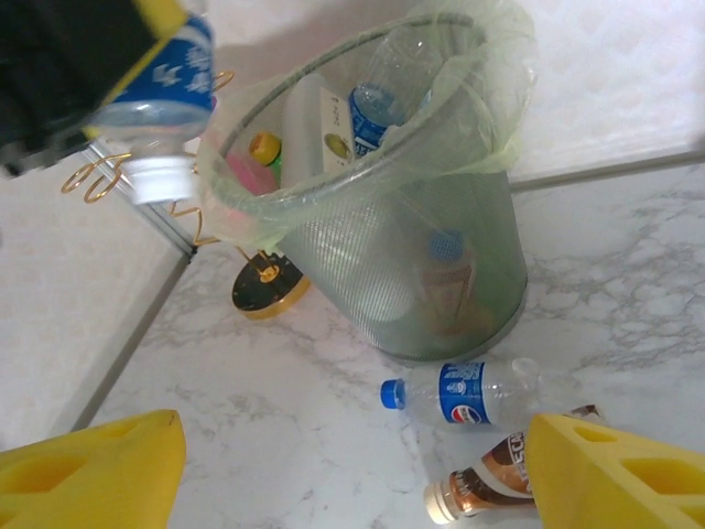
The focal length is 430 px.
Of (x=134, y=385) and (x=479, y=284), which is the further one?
(x=134, y=385)

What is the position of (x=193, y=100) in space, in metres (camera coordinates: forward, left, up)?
(0.201, 0.074, 0.078)

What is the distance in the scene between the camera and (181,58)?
195 mm

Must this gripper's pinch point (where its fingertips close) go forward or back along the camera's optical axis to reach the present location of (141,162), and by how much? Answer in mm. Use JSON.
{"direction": "forward", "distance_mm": 113}

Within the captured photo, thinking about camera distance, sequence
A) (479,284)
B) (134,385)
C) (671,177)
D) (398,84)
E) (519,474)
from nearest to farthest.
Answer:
(519,474), (479,284), (398,84), (671,177), (134,385)

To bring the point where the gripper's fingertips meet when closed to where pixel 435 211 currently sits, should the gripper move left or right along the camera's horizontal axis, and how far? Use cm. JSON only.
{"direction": "right", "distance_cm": 6.2}

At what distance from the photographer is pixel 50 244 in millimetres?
747

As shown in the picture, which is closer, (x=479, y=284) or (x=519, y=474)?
(x=519, y=474)

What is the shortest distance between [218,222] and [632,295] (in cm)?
40.7

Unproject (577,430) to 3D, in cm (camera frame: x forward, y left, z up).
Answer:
(8.1, -4.3, -3.1)

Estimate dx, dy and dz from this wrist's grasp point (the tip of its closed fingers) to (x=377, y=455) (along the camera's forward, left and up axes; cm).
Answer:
(35.8, -2.6, -16.0)

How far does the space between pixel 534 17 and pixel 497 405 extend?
399 millimetres

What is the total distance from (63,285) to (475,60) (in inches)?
30.66

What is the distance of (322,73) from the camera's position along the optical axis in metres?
0.46

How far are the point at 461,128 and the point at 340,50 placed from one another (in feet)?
0.74

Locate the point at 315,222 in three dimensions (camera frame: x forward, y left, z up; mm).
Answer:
(316, 27, 34)

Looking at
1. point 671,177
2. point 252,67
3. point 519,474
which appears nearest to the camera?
point 519,474

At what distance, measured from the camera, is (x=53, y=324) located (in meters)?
0.74

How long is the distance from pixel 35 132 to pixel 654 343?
47.9 cm

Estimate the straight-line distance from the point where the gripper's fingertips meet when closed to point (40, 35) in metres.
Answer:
0.17

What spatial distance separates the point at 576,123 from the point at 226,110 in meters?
0.42

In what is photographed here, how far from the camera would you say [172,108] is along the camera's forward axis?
0.20 metres

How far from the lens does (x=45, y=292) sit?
736 millimetres

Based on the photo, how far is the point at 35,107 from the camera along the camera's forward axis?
151mm

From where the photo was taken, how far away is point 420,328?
1.401 ft

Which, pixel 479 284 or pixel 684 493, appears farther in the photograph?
pixel 479 284

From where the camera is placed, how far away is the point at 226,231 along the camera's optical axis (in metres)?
0.35
